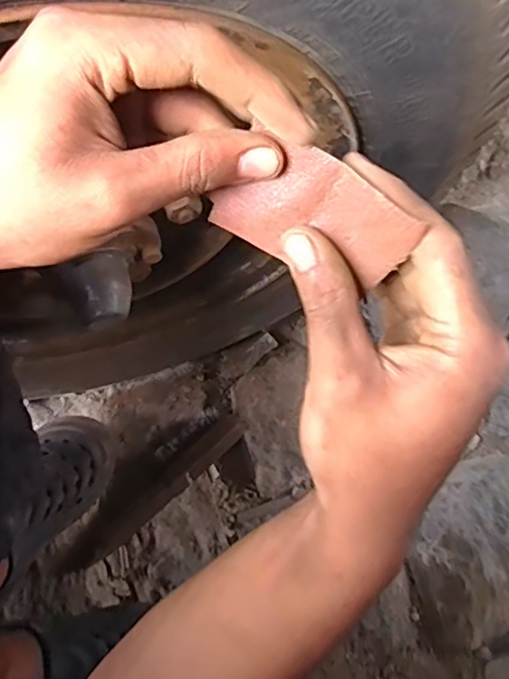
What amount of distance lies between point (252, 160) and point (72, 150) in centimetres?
6.4

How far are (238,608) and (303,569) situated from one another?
0.155 feet

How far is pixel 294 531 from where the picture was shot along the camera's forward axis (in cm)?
27.2

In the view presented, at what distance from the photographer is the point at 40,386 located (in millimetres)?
688

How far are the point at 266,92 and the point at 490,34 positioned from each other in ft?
0.837

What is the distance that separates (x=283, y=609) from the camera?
26.6cm

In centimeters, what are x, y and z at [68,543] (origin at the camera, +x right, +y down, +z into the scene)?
(-21.4, 23.2, 68.6)

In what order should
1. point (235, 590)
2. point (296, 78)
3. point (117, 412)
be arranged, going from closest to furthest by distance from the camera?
point (235, 590) < point (296, 78) < point (117, 412)

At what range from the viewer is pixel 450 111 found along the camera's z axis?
16.79 inches

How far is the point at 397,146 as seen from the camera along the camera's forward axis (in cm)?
45.5

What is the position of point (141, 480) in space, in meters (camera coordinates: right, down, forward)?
(-0.135, 0.167, 0.711)

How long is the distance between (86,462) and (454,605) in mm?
443

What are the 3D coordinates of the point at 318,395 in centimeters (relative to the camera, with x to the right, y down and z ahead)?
(2.4, 2.1, 23.3)

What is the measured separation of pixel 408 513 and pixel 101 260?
299 millimetres

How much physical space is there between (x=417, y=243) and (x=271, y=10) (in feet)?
0.534

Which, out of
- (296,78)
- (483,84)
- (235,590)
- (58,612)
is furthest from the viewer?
(58,612)

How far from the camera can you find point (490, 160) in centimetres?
96.3

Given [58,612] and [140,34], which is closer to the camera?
[140,34]

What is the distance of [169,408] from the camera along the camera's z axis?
0.780 m

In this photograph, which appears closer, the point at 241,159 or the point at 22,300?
the point at 241,159

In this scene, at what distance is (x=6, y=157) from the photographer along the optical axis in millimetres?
192

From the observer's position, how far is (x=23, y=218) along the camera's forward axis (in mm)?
197

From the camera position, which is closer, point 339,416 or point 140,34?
point 140,34
